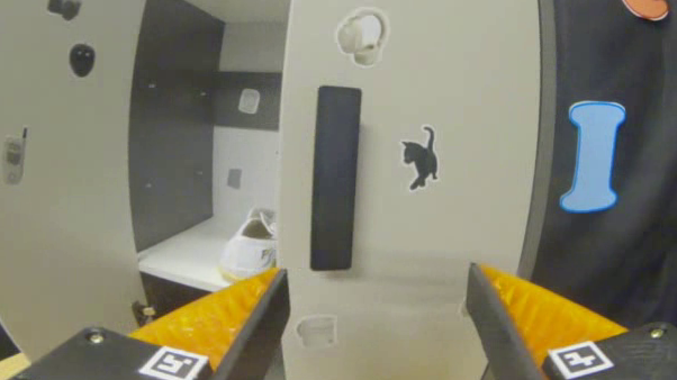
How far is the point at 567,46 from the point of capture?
685mm

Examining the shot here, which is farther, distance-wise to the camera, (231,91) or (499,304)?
(231,91)

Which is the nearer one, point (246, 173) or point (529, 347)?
point (529, 347)

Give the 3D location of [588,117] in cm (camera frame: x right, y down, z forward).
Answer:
(60.8, -17.3, 71.2)

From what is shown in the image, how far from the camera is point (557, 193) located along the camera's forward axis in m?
0.78

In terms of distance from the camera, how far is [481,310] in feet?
0.42

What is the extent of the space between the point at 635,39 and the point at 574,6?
7.88 inches

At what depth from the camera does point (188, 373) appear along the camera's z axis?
74mm

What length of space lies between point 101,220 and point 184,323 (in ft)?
1.13

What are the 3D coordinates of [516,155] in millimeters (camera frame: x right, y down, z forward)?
(165, -31, 306)

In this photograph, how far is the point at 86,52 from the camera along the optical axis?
0.29m

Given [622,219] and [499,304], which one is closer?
[499,304]

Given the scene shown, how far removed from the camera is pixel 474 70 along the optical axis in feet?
0.92

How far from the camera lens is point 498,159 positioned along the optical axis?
0.30 metres

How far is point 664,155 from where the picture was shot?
2.168 ft

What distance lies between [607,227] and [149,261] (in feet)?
3.30

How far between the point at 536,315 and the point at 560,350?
0.03 meters
